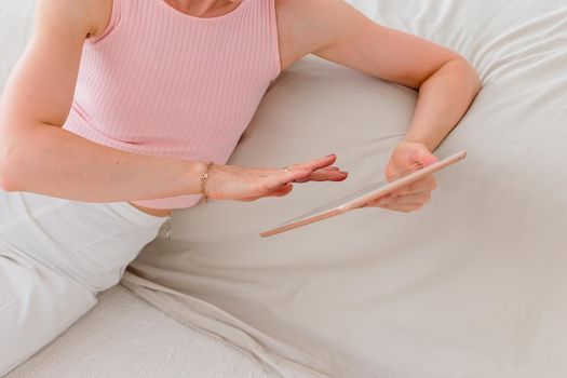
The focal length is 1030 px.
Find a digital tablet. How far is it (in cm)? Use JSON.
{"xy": [362, 197], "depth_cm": 111.2}
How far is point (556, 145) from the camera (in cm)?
122.6
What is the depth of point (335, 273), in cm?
133.6
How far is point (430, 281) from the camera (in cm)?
127.2
